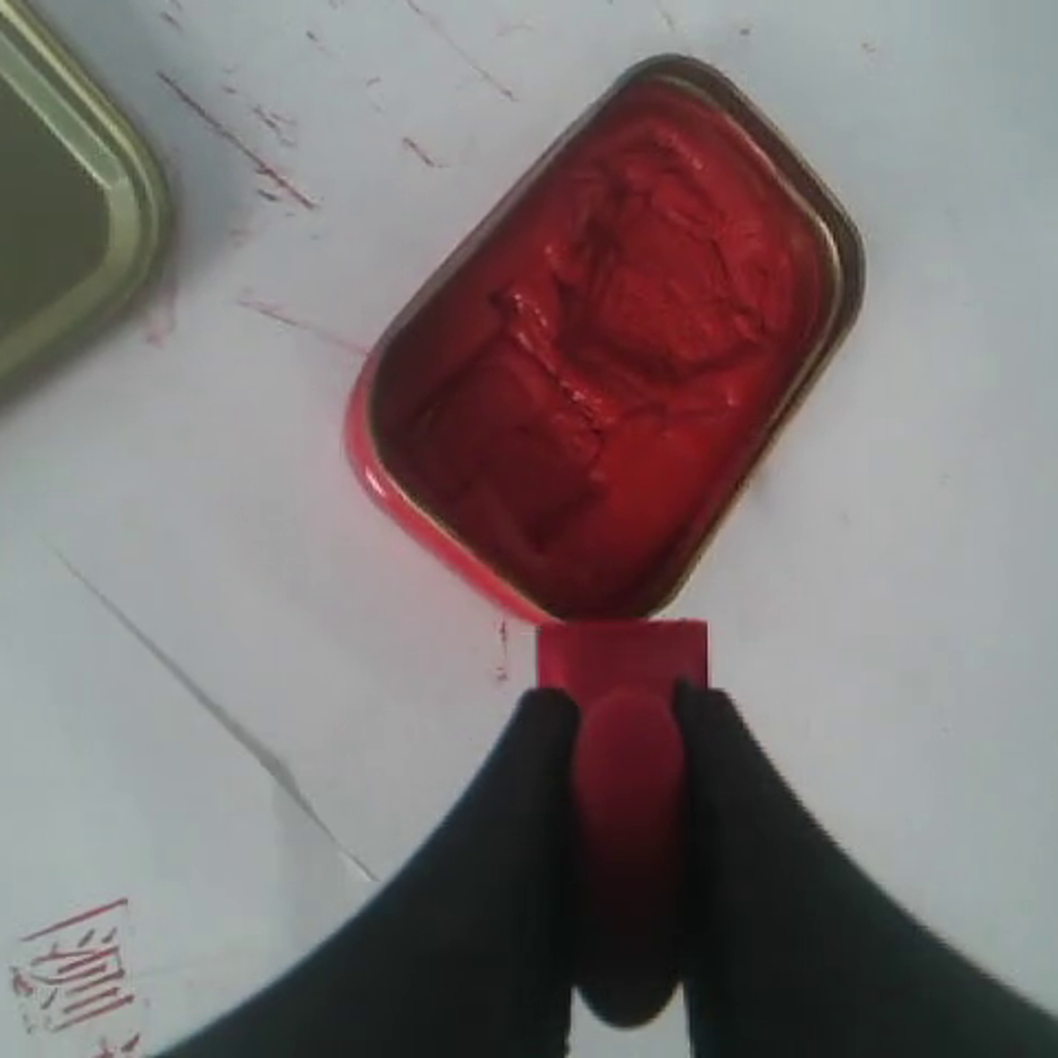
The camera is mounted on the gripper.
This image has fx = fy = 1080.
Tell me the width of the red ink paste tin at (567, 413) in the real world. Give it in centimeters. 8.2 centimeters
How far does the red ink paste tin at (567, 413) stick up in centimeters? 2.2 centimeters
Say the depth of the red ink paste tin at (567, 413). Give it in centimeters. 24.2 centimeters
